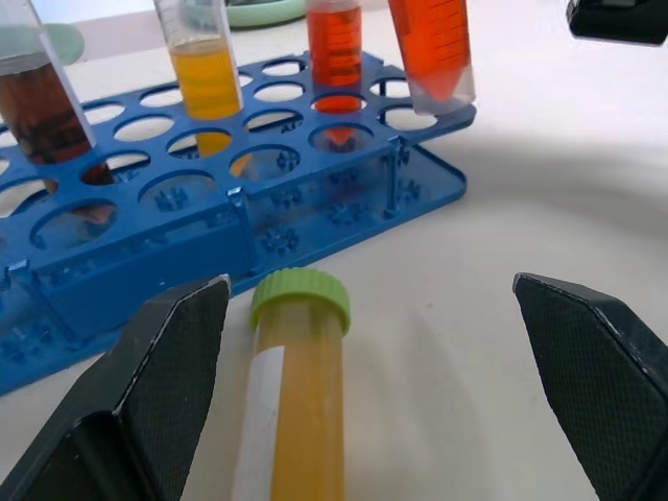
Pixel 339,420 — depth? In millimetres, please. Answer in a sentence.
I'd estimate 112 mm.
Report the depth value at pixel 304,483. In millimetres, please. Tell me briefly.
Roughly 97 mm.
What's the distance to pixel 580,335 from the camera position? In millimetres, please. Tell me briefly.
Somewhere near 75 mm.
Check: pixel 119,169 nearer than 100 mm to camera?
no
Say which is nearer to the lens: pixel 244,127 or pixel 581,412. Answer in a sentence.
The nearer one is pixel 581,412.
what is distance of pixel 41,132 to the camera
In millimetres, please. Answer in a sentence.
I'd estimate 172 mm.
